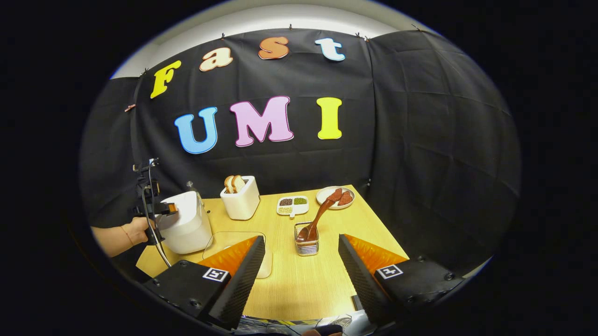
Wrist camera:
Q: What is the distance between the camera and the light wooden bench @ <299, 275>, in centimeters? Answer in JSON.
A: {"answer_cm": 35.0}
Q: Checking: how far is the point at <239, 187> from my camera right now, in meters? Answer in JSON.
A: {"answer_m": 0.642}
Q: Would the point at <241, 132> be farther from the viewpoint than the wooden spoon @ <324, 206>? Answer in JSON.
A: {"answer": true}
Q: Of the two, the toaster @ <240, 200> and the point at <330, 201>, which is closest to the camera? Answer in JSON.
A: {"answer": "point at <330, 201>"}
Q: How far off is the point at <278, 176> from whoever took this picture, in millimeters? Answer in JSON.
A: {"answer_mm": 941}
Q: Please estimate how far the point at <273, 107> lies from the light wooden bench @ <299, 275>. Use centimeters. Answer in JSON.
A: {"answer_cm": 90.8}
